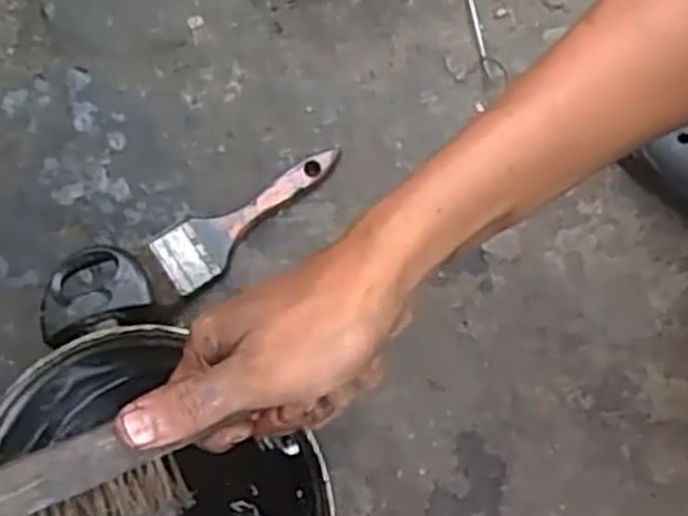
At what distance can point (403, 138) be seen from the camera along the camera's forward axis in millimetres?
659

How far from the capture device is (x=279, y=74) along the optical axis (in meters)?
0.674

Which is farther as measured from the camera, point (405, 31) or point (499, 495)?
point (405, 31)

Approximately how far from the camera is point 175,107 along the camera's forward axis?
66.9 centimetres

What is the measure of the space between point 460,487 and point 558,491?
0.222 ft

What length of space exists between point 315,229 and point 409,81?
0.133 m

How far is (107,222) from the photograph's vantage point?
2.140 feet

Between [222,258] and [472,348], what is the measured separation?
0.619 ft

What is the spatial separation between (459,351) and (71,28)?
0.381 meters

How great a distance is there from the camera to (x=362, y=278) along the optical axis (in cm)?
35.7

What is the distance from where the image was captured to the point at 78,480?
13.32 inches

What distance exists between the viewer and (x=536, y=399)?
2.072 feet

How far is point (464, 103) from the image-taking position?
0.665m

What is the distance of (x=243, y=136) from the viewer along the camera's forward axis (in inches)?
26.12

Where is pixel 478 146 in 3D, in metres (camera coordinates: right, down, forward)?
(0.054, -0.045, 0.364)

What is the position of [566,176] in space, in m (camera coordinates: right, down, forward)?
(0.093, -0.034, 0.380)

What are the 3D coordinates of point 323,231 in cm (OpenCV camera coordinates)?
(-1.5, -1.9, 65.4)

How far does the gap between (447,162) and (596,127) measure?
63 millimetres

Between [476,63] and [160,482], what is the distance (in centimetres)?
43.2
